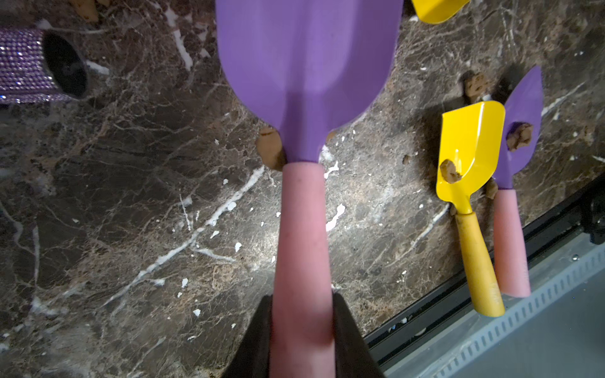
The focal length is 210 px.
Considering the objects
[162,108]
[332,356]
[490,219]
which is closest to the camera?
[332,356]

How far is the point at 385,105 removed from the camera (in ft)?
0.641

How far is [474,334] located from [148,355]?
1.223 ft

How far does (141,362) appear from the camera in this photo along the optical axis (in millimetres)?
194

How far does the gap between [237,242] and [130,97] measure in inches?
5.27

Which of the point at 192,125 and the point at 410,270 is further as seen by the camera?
the point at 410,270

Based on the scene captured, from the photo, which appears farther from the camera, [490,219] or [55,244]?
[490,219]

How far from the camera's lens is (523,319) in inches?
11.23

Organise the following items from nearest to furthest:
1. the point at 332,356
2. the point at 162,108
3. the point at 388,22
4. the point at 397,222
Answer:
the point at 332,356
the point at 388,22
the point at 162,108
the point at 397,222

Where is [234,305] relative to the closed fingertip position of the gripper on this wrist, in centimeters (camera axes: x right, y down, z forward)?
(-6.0, 5.9, 10.6)

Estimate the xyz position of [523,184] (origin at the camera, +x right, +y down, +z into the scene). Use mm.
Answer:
(263, 1, 246)

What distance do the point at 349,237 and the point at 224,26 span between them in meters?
0.187

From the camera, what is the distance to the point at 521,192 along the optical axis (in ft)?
0.812

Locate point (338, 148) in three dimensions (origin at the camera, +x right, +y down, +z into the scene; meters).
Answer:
(0.038, -0.030, 0.194)

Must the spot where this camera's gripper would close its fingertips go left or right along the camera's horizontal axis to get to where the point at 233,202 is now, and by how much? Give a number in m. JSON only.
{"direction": "left", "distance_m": 0.055}

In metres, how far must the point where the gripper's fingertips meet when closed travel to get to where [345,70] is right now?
0.101

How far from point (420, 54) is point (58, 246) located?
33.7 cm

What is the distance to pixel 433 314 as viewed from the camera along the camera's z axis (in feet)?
0.835

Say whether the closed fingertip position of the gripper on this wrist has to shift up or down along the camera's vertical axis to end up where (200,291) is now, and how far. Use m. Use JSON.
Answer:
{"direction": "down", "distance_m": 0.041}

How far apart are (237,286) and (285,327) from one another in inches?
5.78

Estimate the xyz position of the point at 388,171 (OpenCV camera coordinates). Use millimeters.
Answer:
(90, -11, 208)

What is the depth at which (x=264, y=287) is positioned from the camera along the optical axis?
20.4 centimetres

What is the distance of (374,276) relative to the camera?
0.746ft

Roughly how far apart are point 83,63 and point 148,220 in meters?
0.113

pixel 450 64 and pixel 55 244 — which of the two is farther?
pixel 450 64

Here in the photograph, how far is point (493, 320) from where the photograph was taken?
27.4cm

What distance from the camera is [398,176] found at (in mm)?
211
